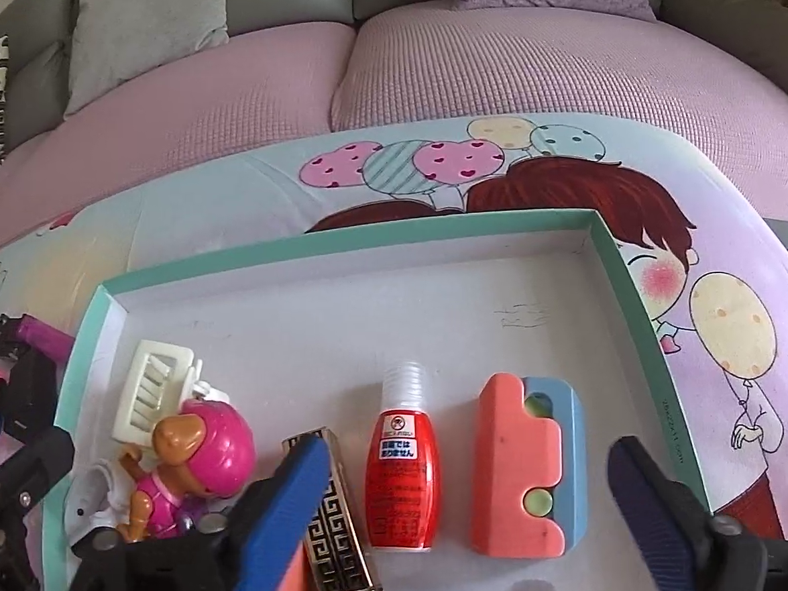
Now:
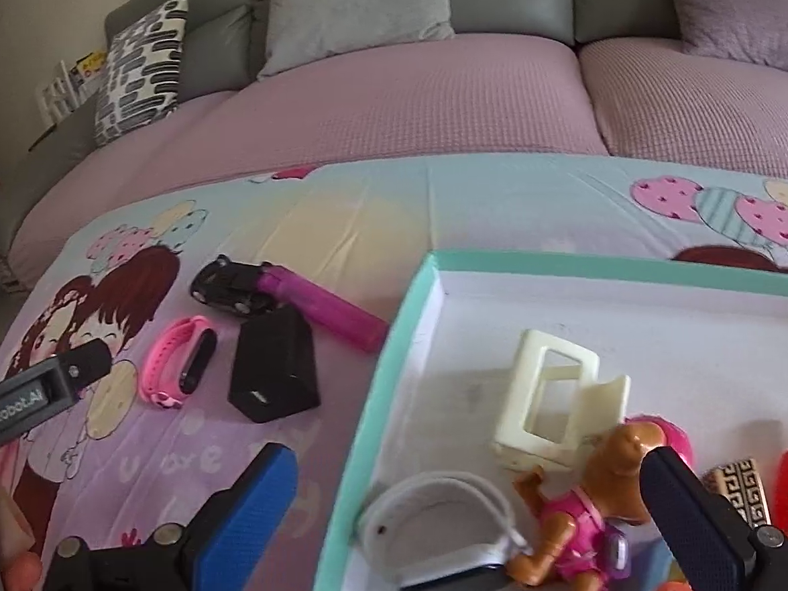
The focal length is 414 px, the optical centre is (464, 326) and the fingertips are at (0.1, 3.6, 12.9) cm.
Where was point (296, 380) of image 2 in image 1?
[34, 406]
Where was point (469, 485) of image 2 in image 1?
[105, 470]
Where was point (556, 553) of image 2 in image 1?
[142, 524]
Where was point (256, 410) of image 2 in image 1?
[23, 435]
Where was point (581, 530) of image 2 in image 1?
[156, 507]
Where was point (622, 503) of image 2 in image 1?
[184, 483]
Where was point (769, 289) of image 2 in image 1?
[406, 238]
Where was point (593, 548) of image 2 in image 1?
[172, 520]
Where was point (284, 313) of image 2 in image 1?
[30, 355]
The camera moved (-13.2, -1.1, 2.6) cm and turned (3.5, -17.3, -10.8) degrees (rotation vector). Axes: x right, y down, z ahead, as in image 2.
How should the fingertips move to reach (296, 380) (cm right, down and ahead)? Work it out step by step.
In image 1: (34, 406)
Lens distortion: too large to triangulate
Depth by eye ≈ 18.1 cm
Right of the camera ≈ -7.9 cm
Down from the camera ≈ 2.5 cm
From the fingertips = (right, down, depth) − fingertips = (-7.9, 2.5, 18.1) − (0.1, 3.6, 12.9) = (-8.0, -1.1, 5.2) cm
If I closed now, would that point be between the fingertips? no
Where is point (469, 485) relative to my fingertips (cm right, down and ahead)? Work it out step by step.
In image 1: (105, 470)
Lens distortion: too large to triangulate
Depth by eye ≈ 14.0 cm
Right of the camera ≈ 0.2 cm
Down from the camera ≈ 5.6 cm
From the fingertips = (right, down, depth) − fingertips = (0.2, 5.6, 14.0) − (0.1, 3.6, 12.9) = (0.1, 2.0, 1.1) cm
If I closed now, would that point be between the fingertips? no
